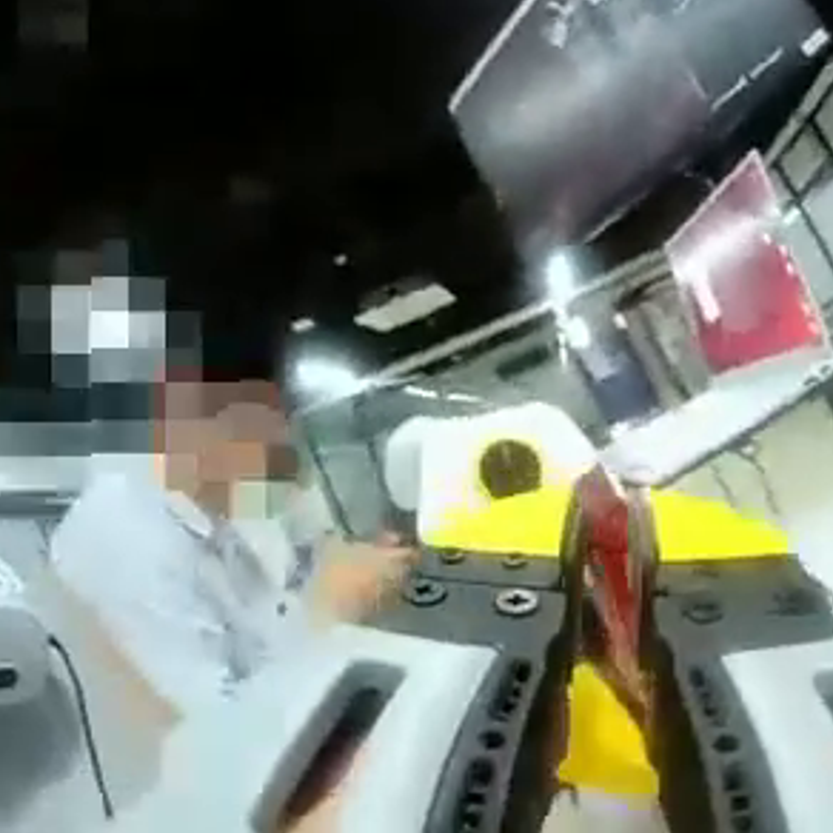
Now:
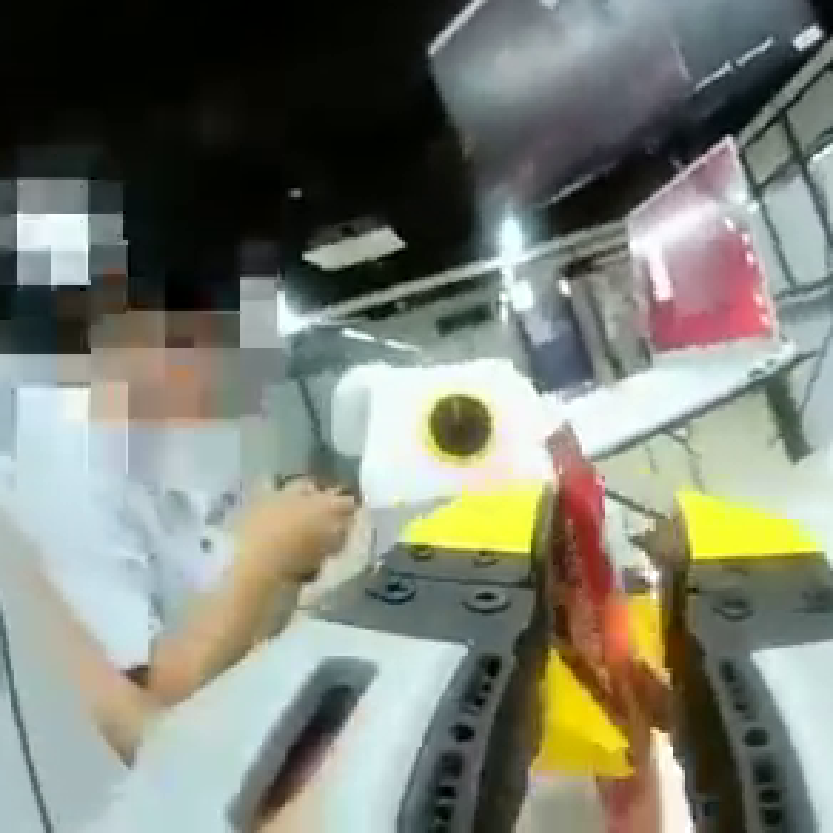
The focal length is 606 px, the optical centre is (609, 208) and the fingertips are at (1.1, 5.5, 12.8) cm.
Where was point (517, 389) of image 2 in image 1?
[561, 429]
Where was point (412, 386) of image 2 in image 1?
[460, 435]
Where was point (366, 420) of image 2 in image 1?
[419, 473]
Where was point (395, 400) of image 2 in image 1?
[444, 451]
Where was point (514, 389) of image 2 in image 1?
[559, 429]
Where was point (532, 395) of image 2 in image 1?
[575, 433]
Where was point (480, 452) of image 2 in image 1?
[530, 492]
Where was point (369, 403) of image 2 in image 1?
[420, 456]
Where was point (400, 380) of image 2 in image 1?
[449, 431]
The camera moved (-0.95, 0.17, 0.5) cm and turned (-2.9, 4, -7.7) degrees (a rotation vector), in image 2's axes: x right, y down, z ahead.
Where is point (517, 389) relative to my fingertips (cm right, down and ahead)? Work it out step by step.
In image 1: (561, 429)
Lens distortion: small
With the camera's turn undone = (561, 429) rotated by (2.9, -4, 7.7) degrees = (492, 386)
Parallax in x = 492 - 517 = -25 px
Pixels from centre = 492 - 609 = -117 px
Depth = (focal length × move right - pixels from centre × move ahead) / parallax = (606 × (-0.95) - (-117) × 0.5) / (-25) = (-575.7 - (-58.5)) / (-25) = -517.2 / (-25) = 20.7 cm
Right of the camera ≈ -3.3 cm
Down from the camera ≈ 6.4 cm
Offset = (right, down, depth) - fingertips = (-3.3, 6.4, 20.7) - (1.1, 5.5, 12.8) = (-4.4, 0.9, 7.9) cm
Would the fingertips close on that exact spot? no
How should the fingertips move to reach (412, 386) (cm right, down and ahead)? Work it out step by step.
In image 1: (460, 435)
Lens distortion: large, but it has little effect on this depth
With the camera's turn undone = (460, 435) rotated by (2.9, -4, 7.7) degrees = (390, 380)
Parallax in x = 390 - 412 = -22 px
Pixels from centre = 390 - 609 = -219 px
Depth = (focal length × move right - pixels from centre × move ahead) / parallax = (606 × (-0.95) - (-219) × 0.5) / (-22) = (-575.7 - (-109.5)) / (-22) = -466.2 / (-22) = 21.2 cm
Right of the camera ≈ -7.4 cm
Down from the camera ≈ 6.7 cm
Offset = (right, down, depth) - fingertips = (-7.4, 6.7, 21.2) - (1.1, 5.5, 12.8) = (-8.5, 1.2, 8.4) cm
Would the fingertips close on that exact spot? no
